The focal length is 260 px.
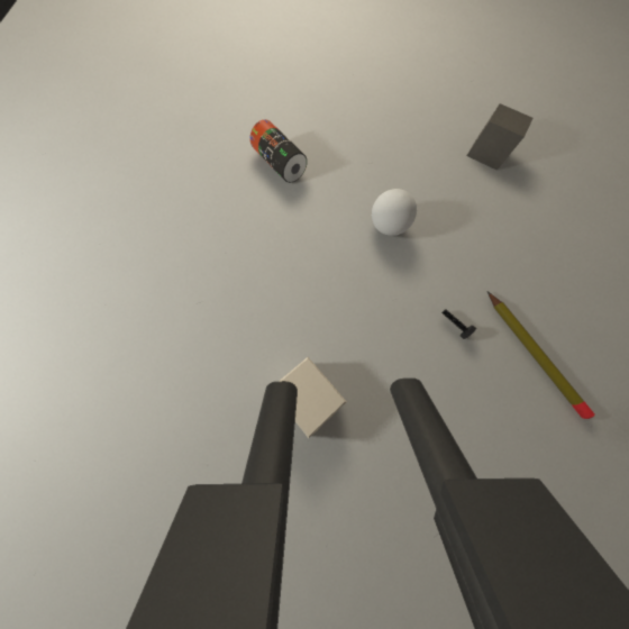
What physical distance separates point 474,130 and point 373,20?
0.943ft

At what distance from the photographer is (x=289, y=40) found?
394mm

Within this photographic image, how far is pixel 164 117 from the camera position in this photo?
31.3 centimetres

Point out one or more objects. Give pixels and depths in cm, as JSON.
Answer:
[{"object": "block", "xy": [313, 397], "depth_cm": 18.1}, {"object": "bolt", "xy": [459, 326], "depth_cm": 23.0}, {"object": "pen", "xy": [543, 358], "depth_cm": 22.4}, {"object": "battery", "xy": [277, 151], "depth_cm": 26.4}, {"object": "ball", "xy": [393, 211], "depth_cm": 23.6}]

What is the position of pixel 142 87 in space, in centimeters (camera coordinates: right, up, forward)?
(-22.0, 29.0, 33.0)

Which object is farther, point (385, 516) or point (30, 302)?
point (30, 302)

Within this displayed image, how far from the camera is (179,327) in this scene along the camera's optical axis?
220 millimetres

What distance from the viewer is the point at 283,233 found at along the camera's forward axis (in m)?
0.263

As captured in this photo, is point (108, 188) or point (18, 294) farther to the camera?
point (108, 188)

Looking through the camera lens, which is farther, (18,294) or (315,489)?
(18,294)

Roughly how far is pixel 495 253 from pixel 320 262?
187 mm

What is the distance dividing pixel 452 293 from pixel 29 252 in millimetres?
395

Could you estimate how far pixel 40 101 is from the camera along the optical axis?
30.7 cm

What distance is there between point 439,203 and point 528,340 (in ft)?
0.555

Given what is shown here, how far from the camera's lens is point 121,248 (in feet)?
0.799

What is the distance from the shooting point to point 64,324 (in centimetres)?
21.4

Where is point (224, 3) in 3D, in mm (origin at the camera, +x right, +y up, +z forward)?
(-147, 504, 420)

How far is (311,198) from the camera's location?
283 mm
